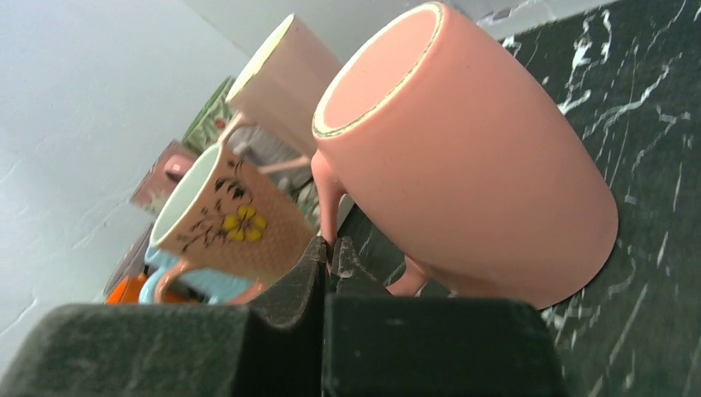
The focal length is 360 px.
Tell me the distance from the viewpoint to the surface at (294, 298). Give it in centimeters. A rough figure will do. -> 8 cm
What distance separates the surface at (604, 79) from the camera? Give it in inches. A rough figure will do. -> 7 in
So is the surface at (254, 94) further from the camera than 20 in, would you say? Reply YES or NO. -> NO
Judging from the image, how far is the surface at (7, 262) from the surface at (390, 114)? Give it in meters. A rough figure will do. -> 0.56 m
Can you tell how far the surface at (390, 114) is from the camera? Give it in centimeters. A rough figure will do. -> 9 cm
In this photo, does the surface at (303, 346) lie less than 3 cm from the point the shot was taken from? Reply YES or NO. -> NO
